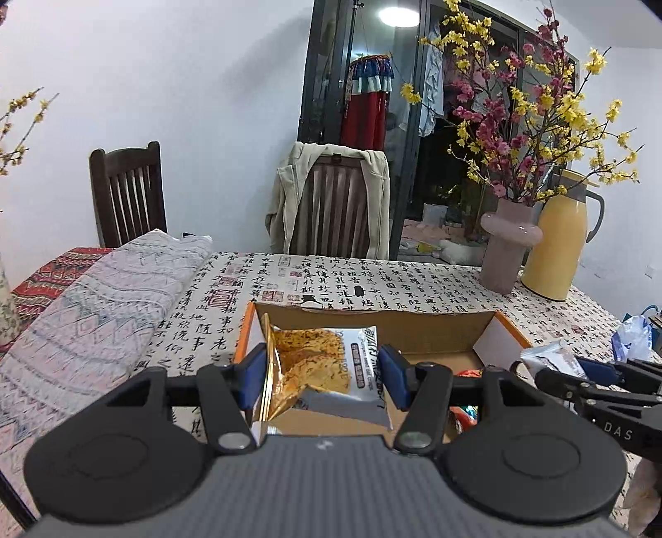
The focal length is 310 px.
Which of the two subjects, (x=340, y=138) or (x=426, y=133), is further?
(x=426, y=133)

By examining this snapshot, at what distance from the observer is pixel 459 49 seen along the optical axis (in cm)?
45.9

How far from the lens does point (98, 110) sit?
58.1 centimetres

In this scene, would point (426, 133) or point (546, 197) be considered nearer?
point (546, 197)

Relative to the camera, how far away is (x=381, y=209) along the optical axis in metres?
1.365

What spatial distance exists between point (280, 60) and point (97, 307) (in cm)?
178.6

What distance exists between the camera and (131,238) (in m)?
0.841

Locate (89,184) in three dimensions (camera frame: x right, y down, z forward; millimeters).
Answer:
(-635, -241, 620)

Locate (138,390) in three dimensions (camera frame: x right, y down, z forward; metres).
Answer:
(-0.058, 0.036, 0.078)

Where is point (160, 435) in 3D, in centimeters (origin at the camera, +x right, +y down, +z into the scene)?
(-3.6, 3.5, 5.4)

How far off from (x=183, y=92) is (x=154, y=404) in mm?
1510

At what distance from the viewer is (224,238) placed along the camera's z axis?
1.827 metres

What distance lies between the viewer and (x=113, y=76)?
594mm

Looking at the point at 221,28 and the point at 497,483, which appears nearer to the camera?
the point at 497,483

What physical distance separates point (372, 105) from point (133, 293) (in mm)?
1319

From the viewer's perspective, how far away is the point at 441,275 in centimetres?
66.7

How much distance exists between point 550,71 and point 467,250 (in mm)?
2517

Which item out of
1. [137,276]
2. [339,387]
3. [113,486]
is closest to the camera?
[113,486]

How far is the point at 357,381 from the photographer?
0.126m

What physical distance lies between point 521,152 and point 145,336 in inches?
28.05

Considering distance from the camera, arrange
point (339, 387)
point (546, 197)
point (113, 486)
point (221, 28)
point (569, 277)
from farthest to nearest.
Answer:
point (221, 28) → point (569, 277) → point (546, 197) → point (339, 387) → point (113, 486)

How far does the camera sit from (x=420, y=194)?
340.4 centimetres

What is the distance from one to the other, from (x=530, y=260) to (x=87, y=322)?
0.905 meters
